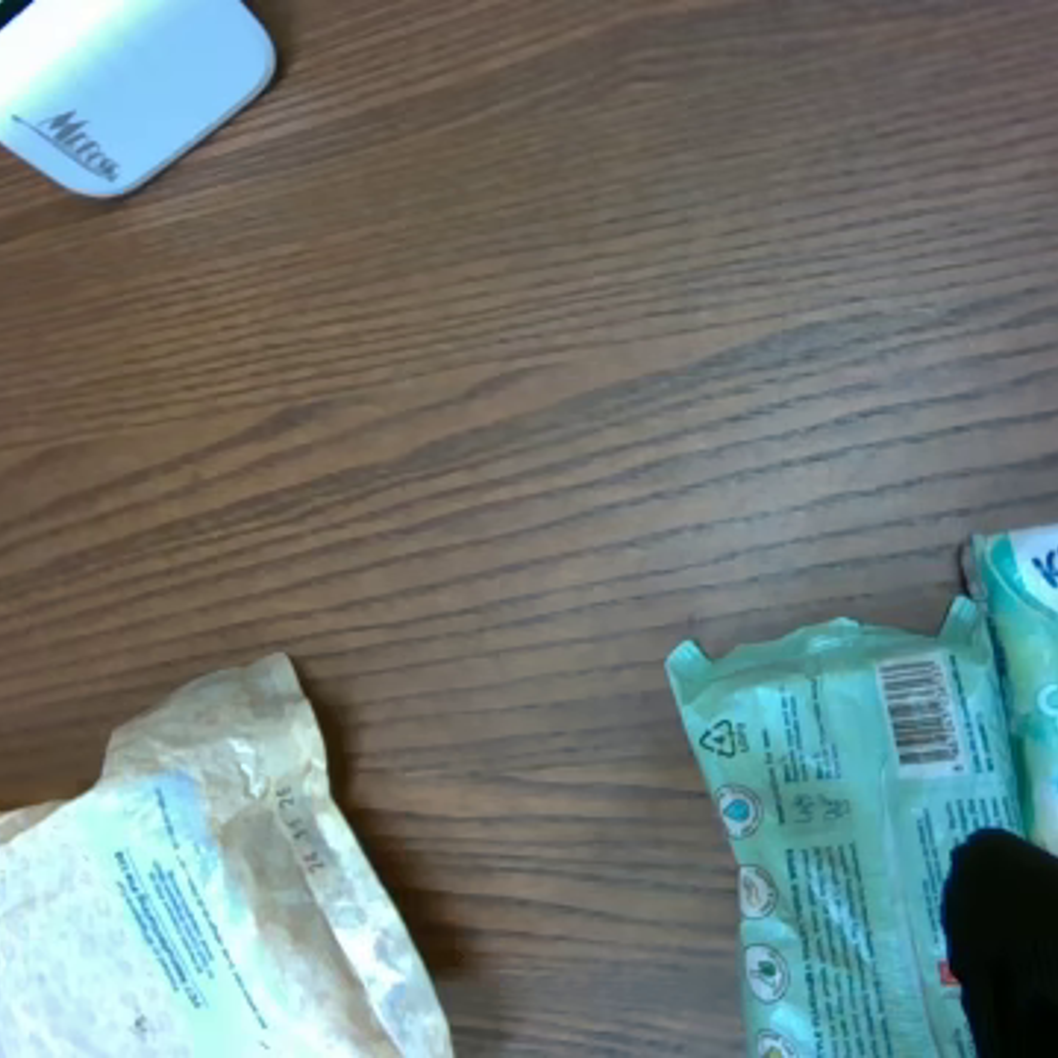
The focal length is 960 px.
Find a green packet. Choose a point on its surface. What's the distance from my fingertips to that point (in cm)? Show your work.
Where the fingertips would meet: at (488, 874), depth: about 9.5 cm
Green packet: at (841, 718), depth: about 23.2 cm
Forward = object depth - fingertip depth = 23.2 - 9.5 = 13.7 cm
Right of the fingertips: about 8.6 cm
Down from the fingertips: about 1.3 cm
Straight-line distance = sqrt(forward^2 + right^2 + down^2) = sqrt(13.7^2 + 8.6^2 + 1.3^2) = 16.2 cm
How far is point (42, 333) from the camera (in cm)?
35.0
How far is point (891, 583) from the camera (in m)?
0.251
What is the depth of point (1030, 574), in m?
0.216
